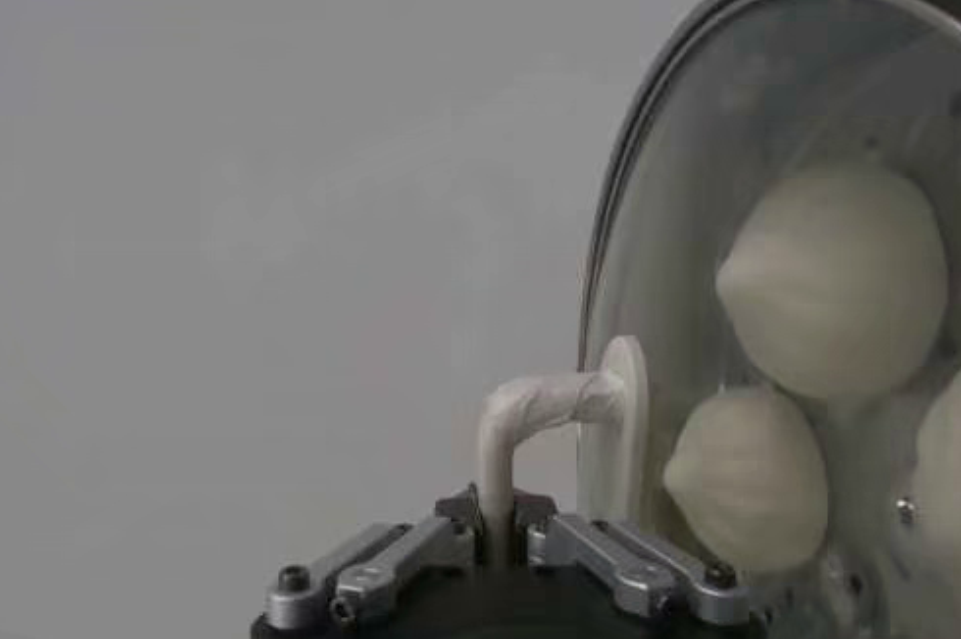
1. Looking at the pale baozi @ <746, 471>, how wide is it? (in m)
0.057 meters
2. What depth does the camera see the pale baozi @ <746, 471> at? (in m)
0.247 meters
